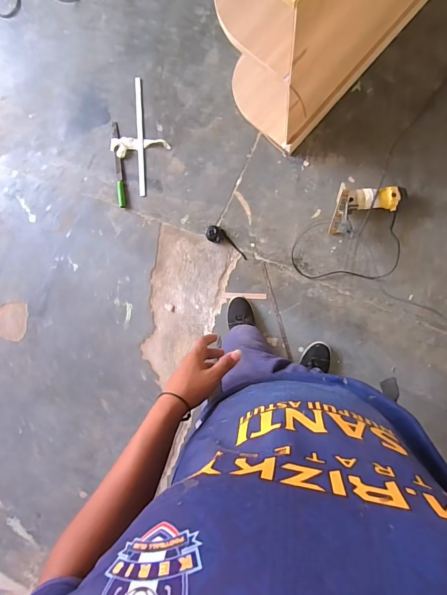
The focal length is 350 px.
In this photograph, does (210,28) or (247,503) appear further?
(210,28)

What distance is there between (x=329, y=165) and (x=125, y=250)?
34.57 inches

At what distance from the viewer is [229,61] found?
1412mm

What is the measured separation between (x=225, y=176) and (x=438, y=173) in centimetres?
77.6

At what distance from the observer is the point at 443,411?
1.249 m

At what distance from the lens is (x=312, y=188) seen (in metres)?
1.360

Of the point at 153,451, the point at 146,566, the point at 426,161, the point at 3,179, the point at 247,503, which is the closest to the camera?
the point at 146,566

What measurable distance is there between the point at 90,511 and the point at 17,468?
4.484 feet

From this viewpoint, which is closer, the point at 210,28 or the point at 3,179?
the point at 210,28

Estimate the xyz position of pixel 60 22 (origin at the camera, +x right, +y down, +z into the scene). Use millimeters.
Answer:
(-743, -1257, 1599)

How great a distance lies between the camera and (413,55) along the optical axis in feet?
4.248

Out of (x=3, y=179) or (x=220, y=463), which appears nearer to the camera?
(x=220, y=463)

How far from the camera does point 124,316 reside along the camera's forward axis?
144.9cm

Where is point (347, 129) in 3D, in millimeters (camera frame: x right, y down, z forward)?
(473, -642, 1340)

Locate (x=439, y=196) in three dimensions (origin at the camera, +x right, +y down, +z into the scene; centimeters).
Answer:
(78.1, -36.7, 126.8)

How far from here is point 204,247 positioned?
140.3cm

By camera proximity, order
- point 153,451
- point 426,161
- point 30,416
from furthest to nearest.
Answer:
point 30,416
point 426,161
point 153,451

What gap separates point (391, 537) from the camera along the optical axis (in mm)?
207

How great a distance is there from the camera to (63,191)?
1.550 m

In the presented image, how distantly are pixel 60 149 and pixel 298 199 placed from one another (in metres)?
1.086

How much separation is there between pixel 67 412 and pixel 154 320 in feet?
1.692

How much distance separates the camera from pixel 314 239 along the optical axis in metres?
1.317

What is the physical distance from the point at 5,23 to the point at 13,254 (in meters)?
1.113
